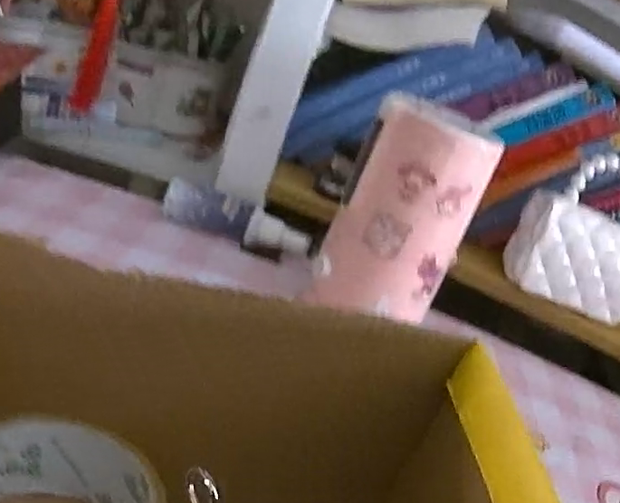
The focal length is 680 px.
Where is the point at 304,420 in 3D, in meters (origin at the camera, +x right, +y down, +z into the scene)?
(-0.002, 0.065, 0.256)

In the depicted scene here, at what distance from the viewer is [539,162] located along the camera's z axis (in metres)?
0.586

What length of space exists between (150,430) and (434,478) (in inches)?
4.42

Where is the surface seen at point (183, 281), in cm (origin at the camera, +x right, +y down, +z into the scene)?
(-4.3, 1.0, 22.9)

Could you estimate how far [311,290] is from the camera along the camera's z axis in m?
0.475

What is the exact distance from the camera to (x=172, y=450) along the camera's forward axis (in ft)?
0.840

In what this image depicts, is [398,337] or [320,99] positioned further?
[320,99]

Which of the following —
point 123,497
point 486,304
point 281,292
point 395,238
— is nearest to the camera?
point 123,497

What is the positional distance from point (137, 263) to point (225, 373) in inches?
9.43

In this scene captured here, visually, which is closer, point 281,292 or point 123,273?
point 123,273

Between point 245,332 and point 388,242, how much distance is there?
0.692 feet

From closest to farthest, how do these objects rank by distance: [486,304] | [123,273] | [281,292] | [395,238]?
[123,273] → [395,238] → [281,292] → [486,304]

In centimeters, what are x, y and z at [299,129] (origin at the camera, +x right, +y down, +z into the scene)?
(-0.9, -10.9, 59.6)

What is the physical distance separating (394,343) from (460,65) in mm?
402

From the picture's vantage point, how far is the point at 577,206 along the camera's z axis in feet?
1.797

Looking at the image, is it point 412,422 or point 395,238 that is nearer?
point 412,422

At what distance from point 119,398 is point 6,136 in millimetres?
426

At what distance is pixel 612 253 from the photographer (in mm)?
554

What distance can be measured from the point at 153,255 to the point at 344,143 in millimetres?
214

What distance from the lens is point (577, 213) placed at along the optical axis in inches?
21.36

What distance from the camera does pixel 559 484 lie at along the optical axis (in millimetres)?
404

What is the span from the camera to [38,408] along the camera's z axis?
0.785ft

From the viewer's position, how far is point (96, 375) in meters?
0.236
